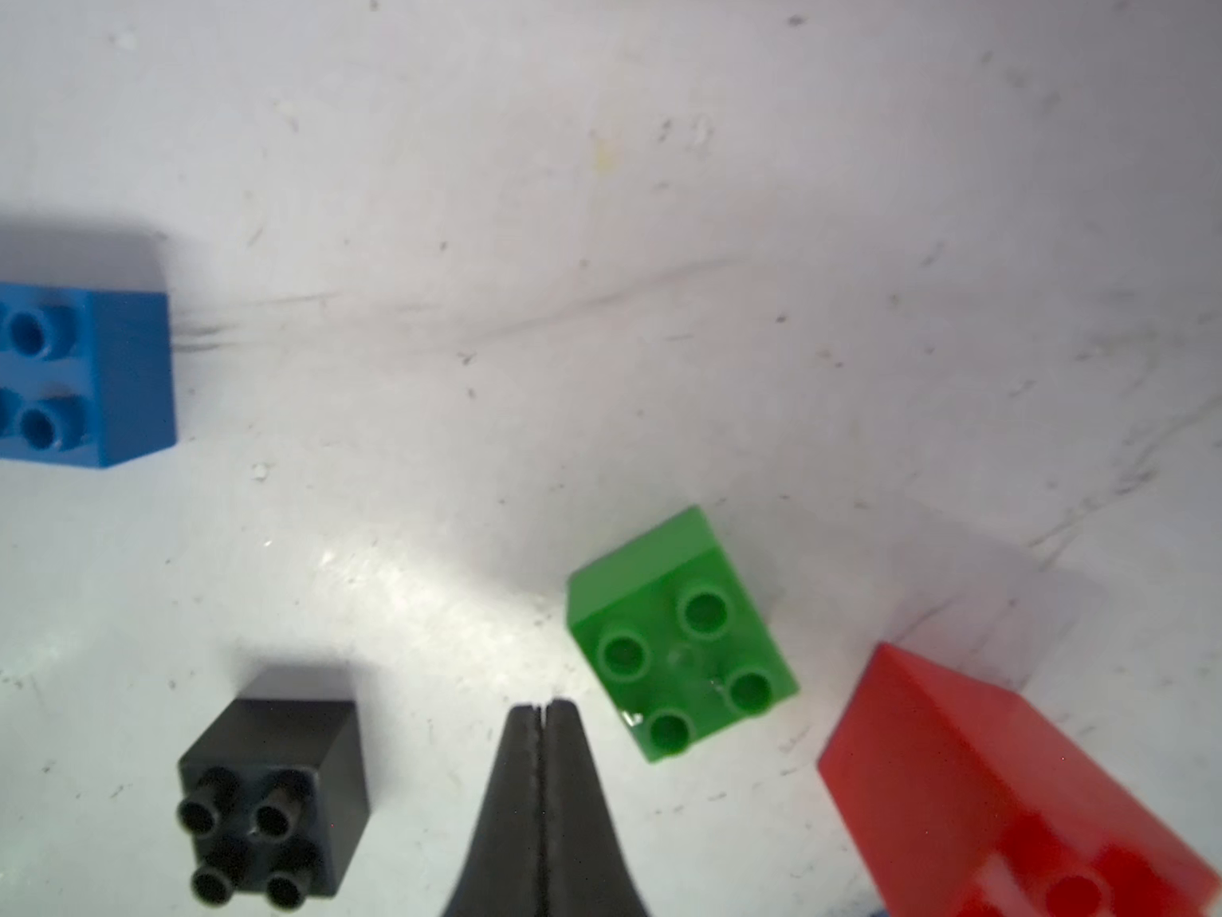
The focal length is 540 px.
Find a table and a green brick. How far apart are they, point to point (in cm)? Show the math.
Table: pixel (609, 209), depth ≈ 10.4 cm
Green brick: pixel (681, 635), depth ≈ 10.0 cm
Difference across the image ≈ 7.6 cm
Depth difference = 10.4 − 10.0 = 0.4 cm
Distance = √(difference across the image² + depth difference²) = √(7.6² + 0.4²) = 7.6 cm
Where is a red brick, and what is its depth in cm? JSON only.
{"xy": [1007, 787], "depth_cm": 8.1}
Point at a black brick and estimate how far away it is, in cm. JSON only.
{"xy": [270, 795], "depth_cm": 11.0}
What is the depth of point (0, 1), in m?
0.106
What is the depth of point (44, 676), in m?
0.136
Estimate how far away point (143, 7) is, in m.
0.104
